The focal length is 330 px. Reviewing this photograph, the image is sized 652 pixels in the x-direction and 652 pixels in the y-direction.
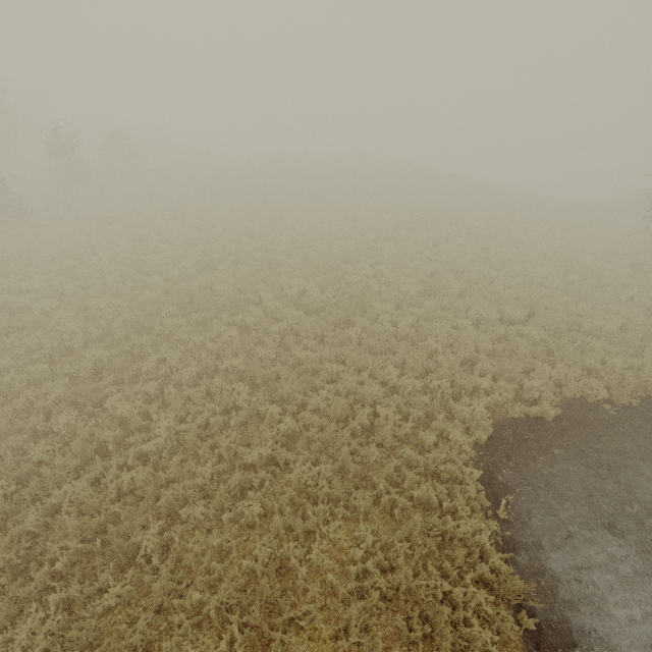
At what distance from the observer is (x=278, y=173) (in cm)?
2695

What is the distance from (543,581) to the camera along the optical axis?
5508mm

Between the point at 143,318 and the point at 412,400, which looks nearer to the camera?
the point at 412,400

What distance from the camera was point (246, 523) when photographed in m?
5.98

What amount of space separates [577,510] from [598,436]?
238 centimetres

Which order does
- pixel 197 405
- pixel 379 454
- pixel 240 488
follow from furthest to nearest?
pixel 197 405
pixel 379 454
pixel 240 488

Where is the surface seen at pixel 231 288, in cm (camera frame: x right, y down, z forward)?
(-352, -139, 1218)

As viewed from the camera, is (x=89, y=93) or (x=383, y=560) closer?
(x=383, y=560)

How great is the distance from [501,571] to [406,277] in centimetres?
981

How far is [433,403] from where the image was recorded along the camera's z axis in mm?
8078

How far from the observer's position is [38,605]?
4926mm

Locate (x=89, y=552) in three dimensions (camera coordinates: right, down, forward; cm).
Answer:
(-400, 382, 550)

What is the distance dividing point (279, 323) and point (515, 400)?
22.8ft

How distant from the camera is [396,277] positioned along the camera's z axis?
1305cm

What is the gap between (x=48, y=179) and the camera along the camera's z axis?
23.3m

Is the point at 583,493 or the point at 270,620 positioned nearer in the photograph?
the point at 270,620

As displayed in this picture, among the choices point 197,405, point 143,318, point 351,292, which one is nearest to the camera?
point 197,405

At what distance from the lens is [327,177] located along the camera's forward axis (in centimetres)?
2730

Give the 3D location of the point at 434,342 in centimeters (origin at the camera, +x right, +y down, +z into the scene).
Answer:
(338, 52, 1016)

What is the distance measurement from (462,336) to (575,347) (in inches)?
152

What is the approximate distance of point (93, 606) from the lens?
15.5 ft
